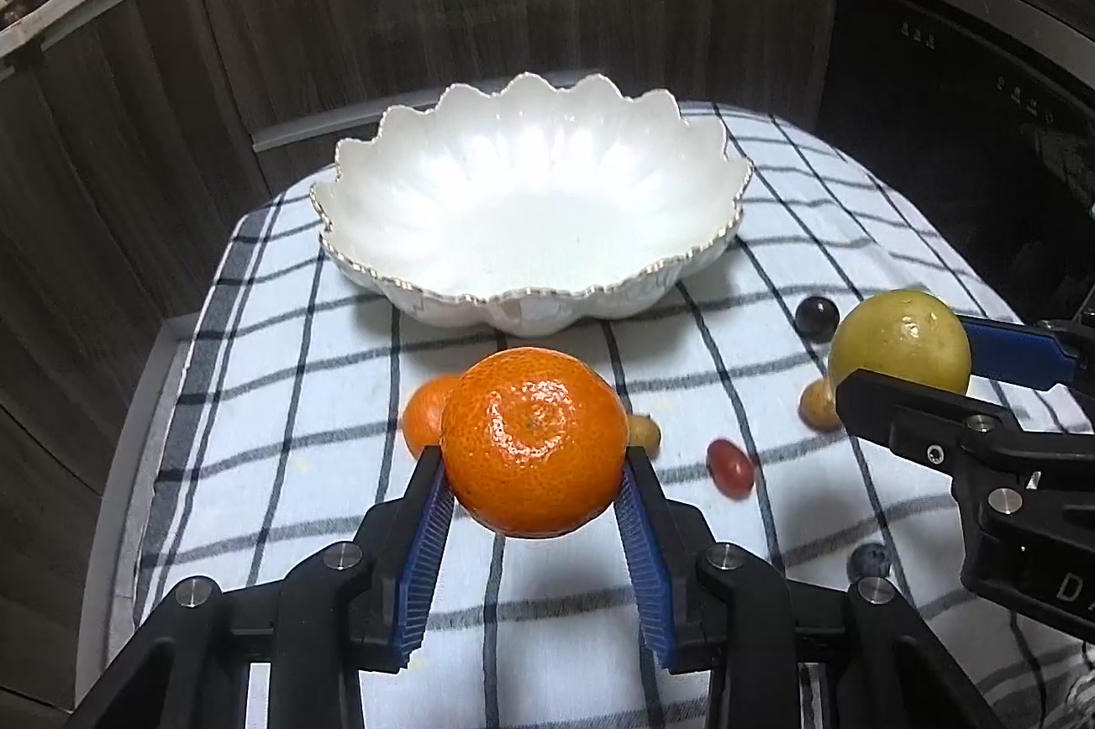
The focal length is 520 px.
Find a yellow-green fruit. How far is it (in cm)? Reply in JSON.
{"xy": [897, 340], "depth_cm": 11.4}
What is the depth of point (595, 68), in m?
0.732
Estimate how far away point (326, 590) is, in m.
0.067
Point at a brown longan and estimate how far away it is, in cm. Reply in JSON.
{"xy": [818, 404], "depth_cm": 22.8}
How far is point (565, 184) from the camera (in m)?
0.402
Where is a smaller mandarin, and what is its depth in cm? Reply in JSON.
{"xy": [422, 420], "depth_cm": 22.1}
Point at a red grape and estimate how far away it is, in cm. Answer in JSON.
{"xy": [729, 468], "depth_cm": 21.5}
